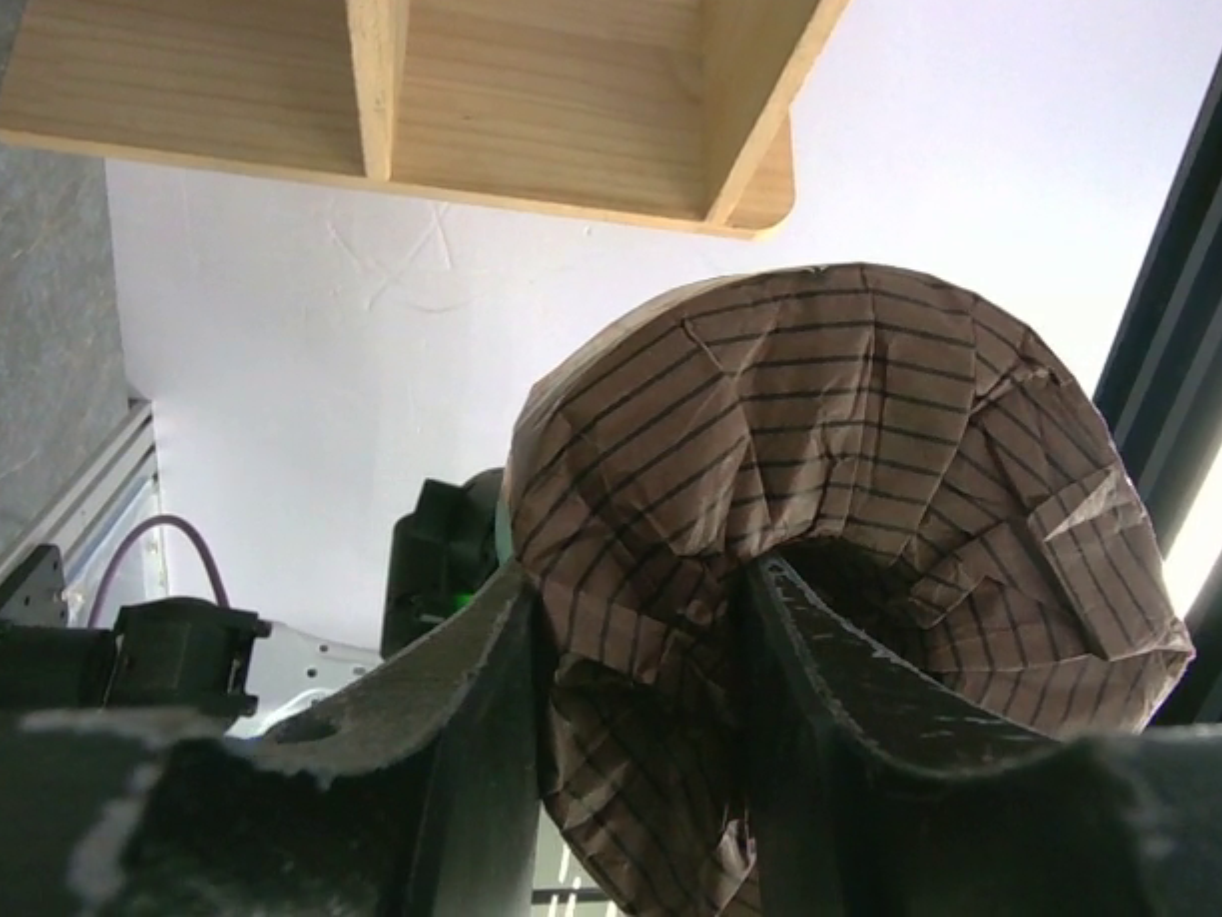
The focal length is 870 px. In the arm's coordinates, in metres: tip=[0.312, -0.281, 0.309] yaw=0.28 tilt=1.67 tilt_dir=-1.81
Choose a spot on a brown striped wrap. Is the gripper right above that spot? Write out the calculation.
Brown striped wrap: pixel (823, 412)
Where the gripper would land: left of the image
Offset right in the image ≈ 0.028 m
Offset up in the image ≈ -0.019 m
Image right, in the arm's axes = (cos(yaw), sin(yaw)) = (cos(0.28), sin(0.28)) = (0.961, 0.276)
Image up, in the arm's axes = (-sin(yaw), cos(yaw)) = (-0.276, 0.961)
Move = offset right × image right + offset up × image up = 0.028 × (0.961, 0.276) + (-0.019) × (-0.276, 0.961) = (0.032, -0.011) m
Goal = tip + move = (0.312, -0.281) + (0.032, -0.011) = (0.344, -0.292) m
Distance to move = √(0.032² + (-0.011)²) = 0.034 m
Lined up (within 0.02 m)? 0.034 ≥ 0.02, so no
